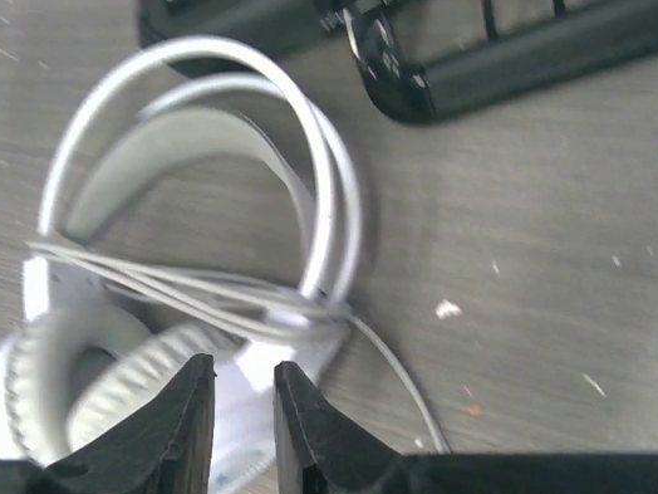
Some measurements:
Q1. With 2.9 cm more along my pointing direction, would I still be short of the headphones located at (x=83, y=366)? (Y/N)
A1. Y.

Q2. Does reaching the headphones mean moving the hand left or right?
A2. Left.

